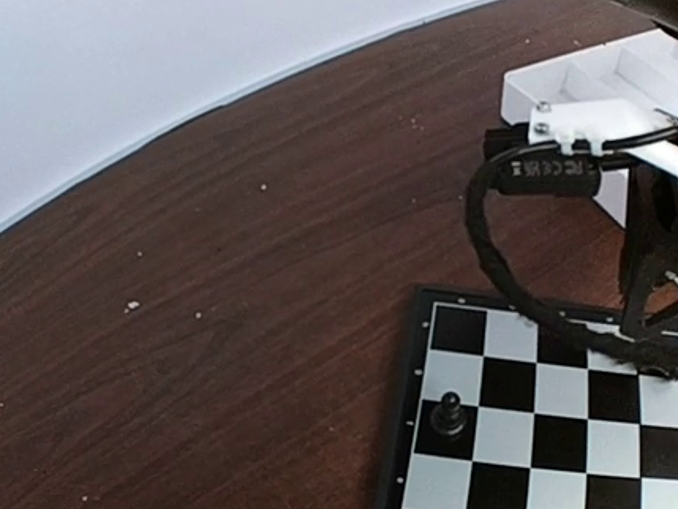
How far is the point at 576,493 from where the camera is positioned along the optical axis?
0.777ft

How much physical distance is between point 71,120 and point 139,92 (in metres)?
0.071

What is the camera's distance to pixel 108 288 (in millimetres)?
380

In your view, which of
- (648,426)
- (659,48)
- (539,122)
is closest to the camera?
(539,122)

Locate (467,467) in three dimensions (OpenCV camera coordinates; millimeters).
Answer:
(67, 109, 255)

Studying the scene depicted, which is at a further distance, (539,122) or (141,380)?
(141,380)

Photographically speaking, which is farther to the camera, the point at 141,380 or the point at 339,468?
the point at 141,380

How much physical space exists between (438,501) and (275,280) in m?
0.186

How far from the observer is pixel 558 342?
293mm

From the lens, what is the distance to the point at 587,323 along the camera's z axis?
29.9 centimetres

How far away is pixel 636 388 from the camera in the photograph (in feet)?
0.880

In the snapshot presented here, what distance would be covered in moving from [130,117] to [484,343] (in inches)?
15.53

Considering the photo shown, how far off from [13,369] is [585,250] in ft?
1.414

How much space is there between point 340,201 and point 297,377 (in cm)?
14.7

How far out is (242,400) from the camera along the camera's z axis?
31.1cm

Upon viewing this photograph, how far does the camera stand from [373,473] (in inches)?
10.83

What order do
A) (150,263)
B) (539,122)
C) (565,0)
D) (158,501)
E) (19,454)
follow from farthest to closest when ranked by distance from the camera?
(565,0)
(150,263)
(19,454)
(158,501)
(539,122)

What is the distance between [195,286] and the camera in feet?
1.216

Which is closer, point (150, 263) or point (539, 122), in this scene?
point (539, 122)

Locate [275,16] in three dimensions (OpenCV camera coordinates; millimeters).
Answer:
(-65, -244, 507)

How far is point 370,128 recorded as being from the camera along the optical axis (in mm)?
456

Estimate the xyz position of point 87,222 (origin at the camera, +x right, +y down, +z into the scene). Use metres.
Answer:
(-0.219, -0.032, 0.430)

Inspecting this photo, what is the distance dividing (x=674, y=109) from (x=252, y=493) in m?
0.492
